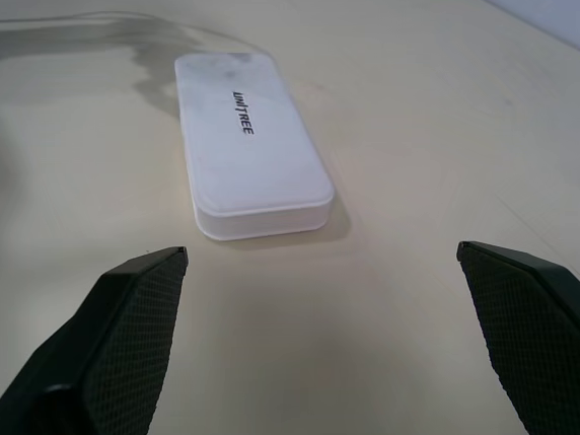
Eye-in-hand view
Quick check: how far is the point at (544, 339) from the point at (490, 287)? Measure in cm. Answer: 1.9 centimeters.
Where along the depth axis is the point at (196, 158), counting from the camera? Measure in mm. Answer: 220 millimeters.
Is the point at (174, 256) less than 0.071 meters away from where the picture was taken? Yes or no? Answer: No.
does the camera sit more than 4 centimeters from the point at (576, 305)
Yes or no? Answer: Yes.
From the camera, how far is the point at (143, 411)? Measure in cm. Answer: 7.2 centimeters.
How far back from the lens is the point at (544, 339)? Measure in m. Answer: 0.068 meters.
